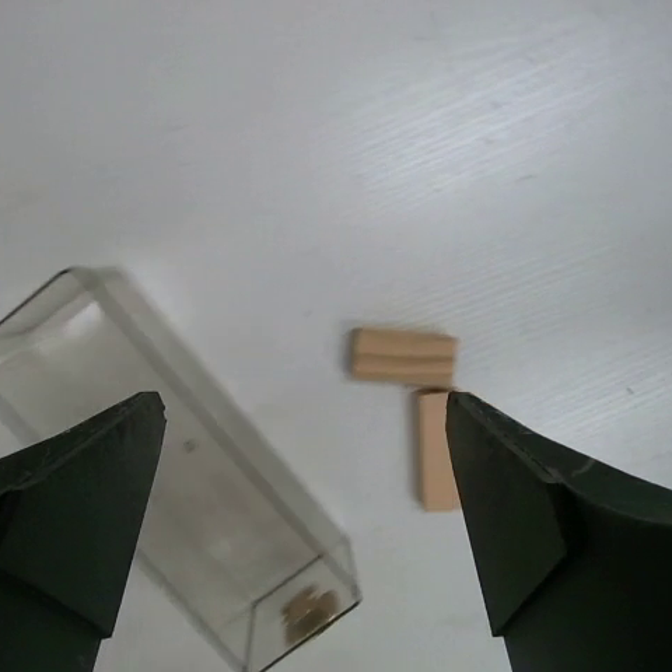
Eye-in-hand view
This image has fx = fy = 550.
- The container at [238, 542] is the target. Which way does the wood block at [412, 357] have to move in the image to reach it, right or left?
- left
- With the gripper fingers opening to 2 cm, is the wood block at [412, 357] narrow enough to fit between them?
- no
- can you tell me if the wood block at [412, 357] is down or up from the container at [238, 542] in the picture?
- up
